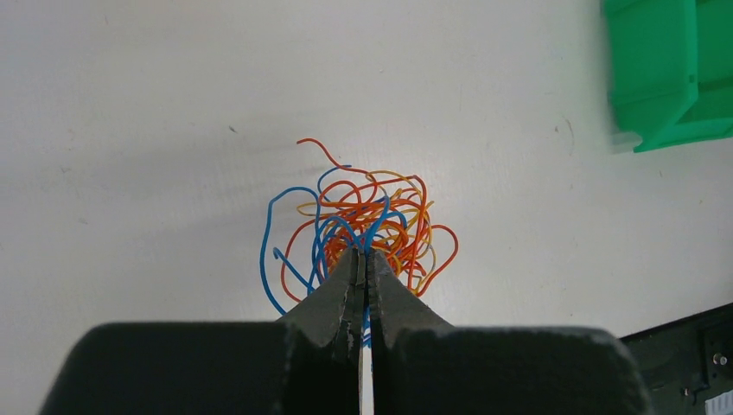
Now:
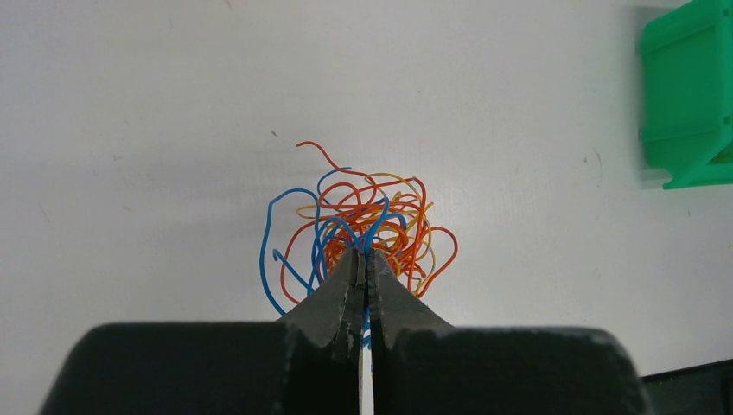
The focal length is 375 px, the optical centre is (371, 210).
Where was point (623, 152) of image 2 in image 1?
[593, 118]
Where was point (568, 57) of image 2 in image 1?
[532, 24]
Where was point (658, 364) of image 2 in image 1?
[638, 323]
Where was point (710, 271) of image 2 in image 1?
[683, 229]
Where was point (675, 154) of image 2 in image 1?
[644, 116]
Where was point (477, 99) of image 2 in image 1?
[442, 76]
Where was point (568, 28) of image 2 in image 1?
out of view
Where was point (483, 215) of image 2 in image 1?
[457, 194]
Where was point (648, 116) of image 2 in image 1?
[616, 79]
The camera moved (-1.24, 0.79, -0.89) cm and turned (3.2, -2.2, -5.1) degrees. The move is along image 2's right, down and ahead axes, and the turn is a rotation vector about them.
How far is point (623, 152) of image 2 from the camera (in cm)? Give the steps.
In image 1: (593, 118)
Lens distortion: small
Corrected for the turn = (593, 118) rotated by (-3.2, 2.2, 5.1) degrees = (617, 159)
Shift in y = 159 - 152 = 7 px, too small to triangulate
Estimated depth: about 38.7 cm
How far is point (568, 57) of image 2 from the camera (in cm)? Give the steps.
In image 1: (532, 24)
Lens distortion: small
Corrected for the turn = (532, 24) rotated by (-3.2, 2.2, 5.1) degrees = (560, 62)
Shift in x = 560 - 568 = -8 px, too small to triangulate
Estimated depth: about 37.4 cm
